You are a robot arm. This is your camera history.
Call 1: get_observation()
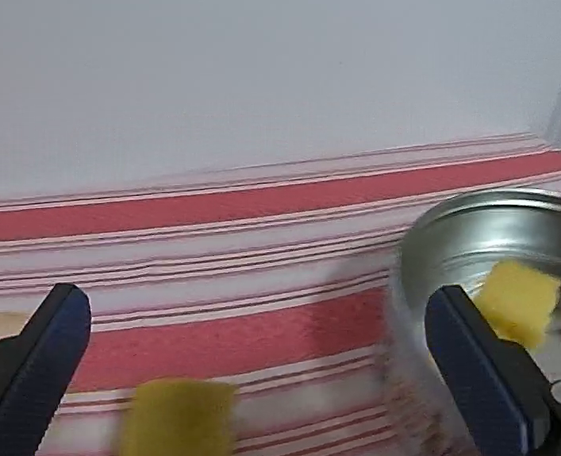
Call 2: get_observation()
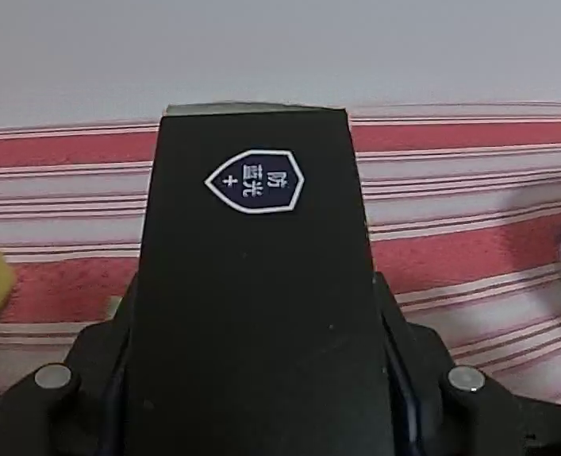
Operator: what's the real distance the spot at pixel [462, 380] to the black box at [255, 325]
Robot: 3.7 cm.
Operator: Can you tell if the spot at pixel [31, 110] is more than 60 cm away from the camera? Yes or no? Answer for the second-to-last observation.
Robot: No.
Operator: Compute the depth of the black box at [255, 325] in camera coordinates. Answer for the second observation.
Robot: 8.4 cm.
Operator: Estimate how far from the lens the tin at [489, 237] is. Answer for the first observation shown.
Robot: 37.4 cm.
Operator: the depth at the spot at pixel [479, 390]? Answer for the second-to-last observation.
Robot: 9.0 cm.
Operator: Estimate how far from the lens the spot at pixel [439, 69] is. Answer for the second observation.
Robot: 51.4 cm.
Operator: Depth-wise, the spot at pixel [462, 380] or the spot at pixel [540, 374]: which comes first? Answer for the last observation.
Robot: The spot at pixel [462, 380].
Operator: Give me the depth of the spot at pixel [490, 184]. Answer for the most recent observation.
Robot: 40.9 cm.
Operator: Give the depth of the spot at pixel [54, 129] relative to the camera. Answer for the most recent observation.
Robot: 42.1 cm.
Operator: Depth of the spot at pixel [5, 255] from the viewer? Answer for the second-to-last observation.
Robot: 36.7 cm.
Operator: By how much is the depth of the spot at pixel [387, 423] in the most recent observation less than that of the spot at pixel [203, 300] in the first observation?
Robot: 27.3 cm.
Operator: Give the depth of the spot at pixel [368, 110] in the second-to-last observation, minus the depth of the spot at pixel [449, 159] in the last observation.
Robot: 10.9 cm.
